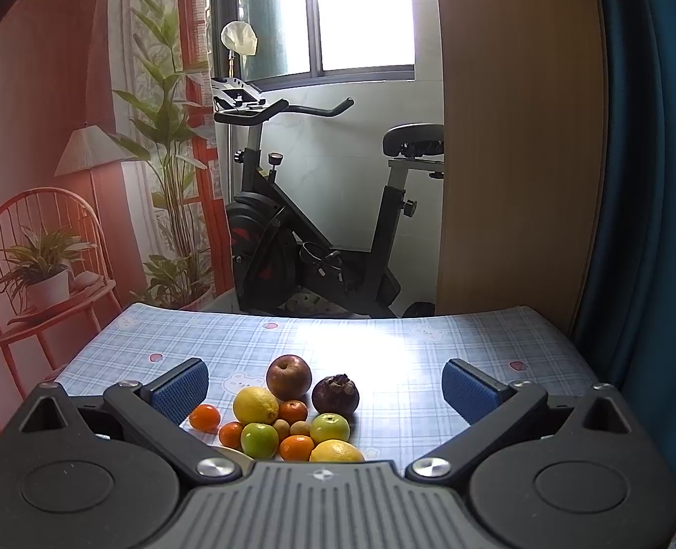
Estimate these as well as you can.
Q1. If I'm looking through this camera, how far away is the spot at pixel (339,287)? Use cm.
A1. 131.3 cm

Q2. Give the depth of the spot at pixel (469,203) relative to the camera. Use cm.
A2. 67.1 cm

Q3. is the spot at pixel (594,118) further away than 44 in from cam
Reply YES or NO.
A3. NO

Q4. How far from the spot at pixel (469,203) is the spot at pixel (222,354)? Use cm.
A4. 53.3 cm

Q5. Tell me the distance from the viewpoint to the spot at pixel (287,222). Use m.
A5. 1.332 m

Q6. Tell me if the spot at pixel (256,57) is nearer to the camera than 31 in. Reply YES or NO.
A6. NO

